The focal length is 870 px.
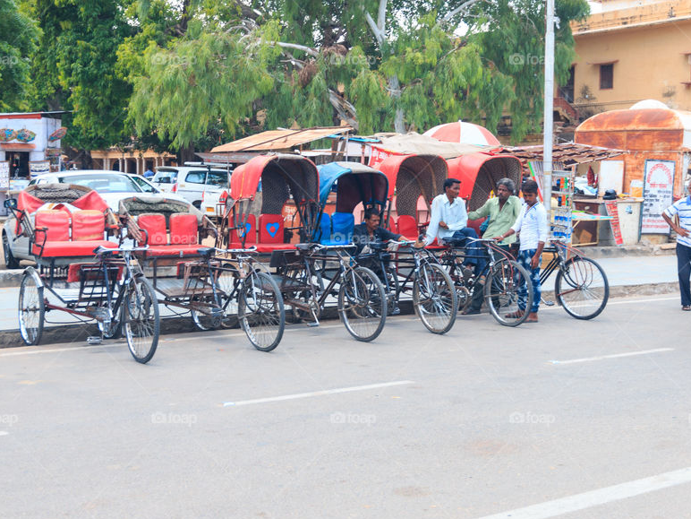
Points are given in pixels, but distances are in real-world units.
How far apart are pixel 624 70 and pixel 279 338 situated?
1278 inches

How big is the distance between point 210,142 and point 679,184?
21.1 metres

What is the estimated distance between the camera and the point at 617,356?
340 inches

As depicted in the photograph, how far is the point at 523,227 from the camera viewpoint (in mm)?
10845

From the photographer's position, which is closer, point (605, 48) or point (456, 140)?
point (456, 140)

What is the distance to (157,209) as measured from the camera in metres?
10.8

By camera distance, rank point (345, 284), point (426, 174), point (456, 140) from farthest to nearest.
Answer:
point (456, 140) → point (426, 174) → point (345, 284)

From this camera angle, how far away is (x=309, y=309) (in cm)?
999

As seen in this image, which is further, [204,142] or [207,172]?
[204,142]

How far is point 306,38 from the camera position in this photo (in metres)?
29.8

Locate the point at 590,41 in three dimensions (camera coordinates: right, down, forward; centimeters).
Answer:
(1078, -958, 3845)

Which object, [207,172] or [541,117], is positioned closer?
[207,172]

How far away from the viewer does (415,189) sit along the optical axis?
1522 cm

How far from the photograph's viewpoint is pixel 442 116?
2872cm

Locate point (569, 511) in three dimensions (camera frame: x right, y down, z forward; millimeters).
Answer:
(1114, 1250, 4343)

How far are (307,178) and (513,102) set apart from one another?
20.3 meters

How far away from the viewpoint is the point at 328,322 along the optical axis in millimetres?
11335

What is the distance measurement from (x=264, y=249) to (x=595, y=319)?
4364mm

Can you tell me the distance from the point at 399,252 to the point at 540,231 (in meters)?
1.76

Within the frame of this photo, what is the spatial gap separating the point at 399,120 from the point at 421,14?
608 centimetres

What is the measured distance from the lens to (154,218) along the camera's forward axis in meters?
10.4

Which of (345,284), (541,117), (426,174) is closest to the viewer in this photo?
(345,284)

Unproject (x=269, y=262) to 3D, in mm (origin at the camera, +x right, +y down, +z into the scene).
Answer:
(-935, 33, 10756)
